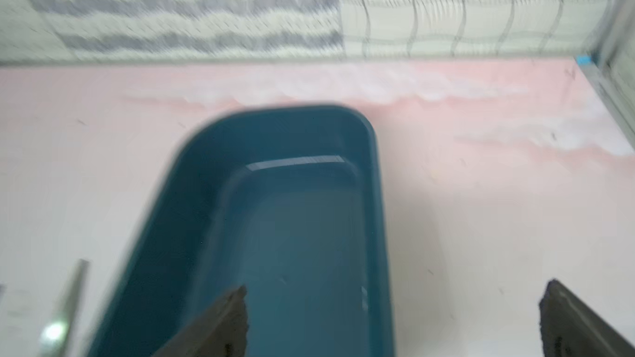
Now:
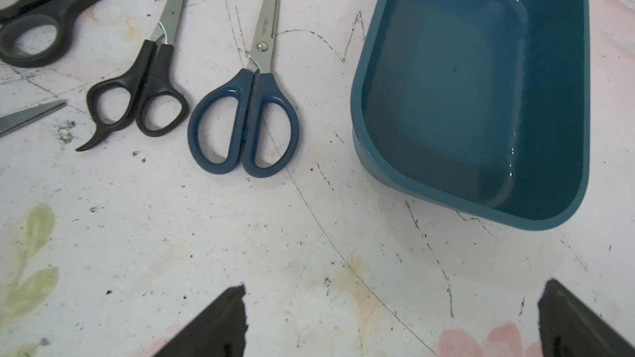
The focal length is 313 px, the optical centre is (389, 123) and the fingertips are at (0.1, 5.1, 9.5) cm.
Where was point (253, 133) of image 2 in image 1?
out of view
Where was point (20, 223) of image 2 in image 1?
out of view
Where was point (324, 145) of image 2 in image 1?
out of view
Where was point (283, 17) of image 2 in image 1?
[79, 321]
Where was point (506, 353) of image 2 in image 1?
out of view
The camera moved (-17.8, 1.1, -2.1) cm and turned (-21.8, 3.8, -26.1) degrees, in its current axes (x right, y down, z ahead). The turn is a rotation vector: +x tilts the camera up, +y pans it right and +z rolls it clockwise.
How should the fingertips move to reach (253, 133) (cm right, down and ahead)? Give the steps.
Match in image 1: out of view, so can't triangulate
Estimated depth ≈ 20.7 cm
Right of the camera = (x − centre x) × depth ÷ focal length = (253 − 389) × 20.7 ÷ 313 = -9.0 cm
Down from the camera = (y − centre y) × depth ÷ focal length = (133 − 123) × 20.7 ÷ 313 = 0.7 cm
From the fingertips = (right, down, depth) − fingertips = (-9.0, 0.7, 20.7) − (0.1, 5.1, 9.5) = (-9.1, -4.4, 11.2) cm
Between the fingers? no
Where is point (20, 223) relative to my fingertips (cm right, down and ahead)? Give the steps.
Match in image 1: out of view, so can't triangulate
Estimated depth ≈ 16.9 cm
Right of the camera ≈ -20.0 cm
Down from the camera ≈ 5.1 cm
From the fingertips = (right, down, depth) − fingertips = (-20.0, 5.1, 16.9) − (0.1, 5.1, 9.5) = (-20.1, 0.0, 7.4) cm
Between the fingers? no
